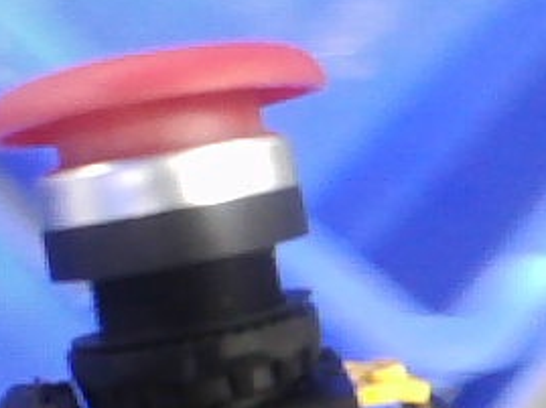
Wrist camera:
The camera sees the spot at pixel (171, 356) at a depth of 0.11 m.
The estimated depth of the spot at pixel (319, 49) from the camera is 0.51 m.
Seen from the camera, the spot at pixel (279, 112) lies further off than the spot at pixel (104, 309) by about 0.37 m.
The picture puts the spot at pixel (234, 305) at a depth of 0.11 m.
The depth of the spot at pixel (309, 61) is 0.12 m.
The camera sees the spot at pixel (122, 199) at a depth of 0.11 m.
